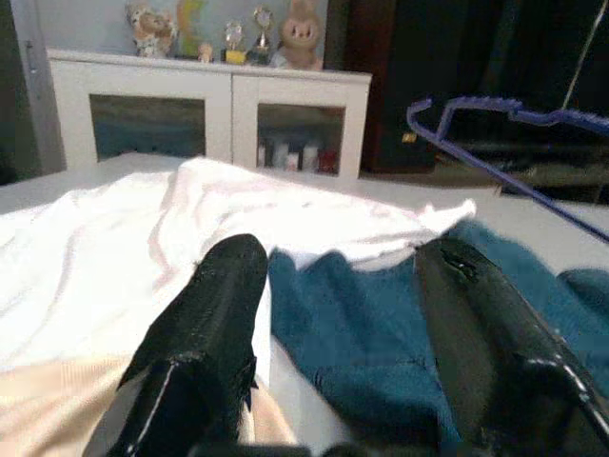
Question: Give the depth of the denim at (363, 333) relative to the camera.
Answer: 9.3 in

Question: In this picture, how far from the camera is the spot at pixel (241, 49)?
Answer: 46.0 in

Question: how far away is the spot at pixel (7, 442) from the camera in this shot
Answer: 4.9 in

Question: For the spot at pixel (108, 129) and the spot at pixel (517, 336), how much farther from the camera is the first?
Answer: 32.3 in

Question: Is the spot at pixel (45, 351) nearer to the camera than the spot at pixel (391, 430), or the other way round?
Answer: the spot at pixel (391, 430)

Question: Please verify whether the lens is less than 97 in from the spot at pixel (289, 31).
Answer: yes

